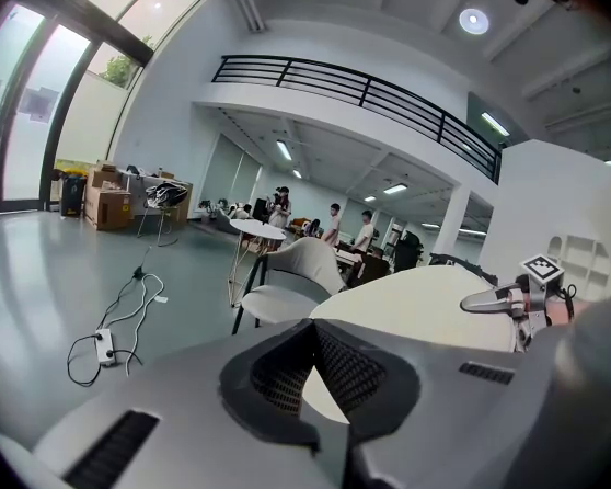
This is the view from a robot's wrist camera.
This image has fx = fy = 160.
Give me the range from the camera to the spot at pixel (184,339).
3 ft.
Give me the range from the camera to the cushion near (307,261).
4 ft.
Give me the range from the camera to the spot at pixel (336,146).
11 ft.
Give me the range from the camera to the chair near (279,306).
3 ft.
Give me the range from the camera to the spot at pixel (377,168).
11 ft.
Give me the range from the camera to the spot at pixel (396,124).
7 ft.
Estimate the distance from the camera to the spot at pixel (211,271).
6 ft.
